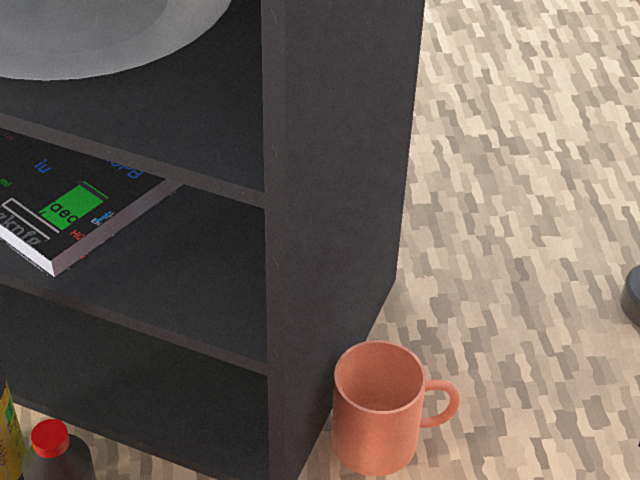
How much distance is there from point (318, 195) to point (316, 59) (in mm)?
133

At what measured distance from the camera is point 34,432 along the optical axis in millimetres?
930

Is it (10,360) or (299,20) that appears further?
(10,360)

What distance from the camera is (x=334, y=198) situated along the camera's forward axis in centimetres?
88.3

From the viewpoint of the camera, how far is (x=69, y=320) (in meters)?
1.170

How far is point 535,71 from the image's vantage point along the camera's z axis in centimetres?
150.6

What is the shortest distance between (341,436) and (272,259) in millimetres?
300

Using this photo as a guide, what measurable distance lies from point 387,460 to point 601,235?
16.39 inches

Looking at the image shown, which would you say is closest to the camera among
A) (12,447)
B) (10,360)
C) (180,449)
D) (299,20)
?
(299,20)

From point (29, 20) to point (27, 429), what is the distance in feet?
1.365

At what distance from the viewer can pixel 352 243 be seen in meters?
0.988

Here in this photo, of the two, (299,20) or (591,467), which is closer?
(299,20)

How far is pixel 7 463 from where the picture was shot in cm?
98.3

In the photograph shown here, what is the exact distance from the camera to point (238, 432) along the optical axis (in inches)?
42.46

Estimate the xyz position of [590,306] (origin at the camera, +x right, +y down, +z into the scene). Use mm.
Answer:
(293, 72, 1219)

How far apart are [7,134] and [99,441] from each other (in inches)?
12.02

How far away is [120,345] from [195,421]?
0.407 feet

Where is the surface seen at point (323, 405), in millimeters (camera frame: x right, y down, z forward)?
(3, 158, 1074)

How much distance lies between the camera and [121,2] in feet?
2.974

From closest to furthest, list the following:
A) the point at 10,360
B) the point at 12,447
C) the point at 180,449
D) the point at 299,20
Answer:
the point at 299,20 → the point at 12,447 → the point at 180,449 → the point at 10,360

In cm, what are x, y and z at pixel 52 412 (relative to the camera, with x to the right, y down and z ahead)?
(-26.1, 16.8, 109.6)

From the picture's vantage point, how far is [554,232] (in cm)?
129.7
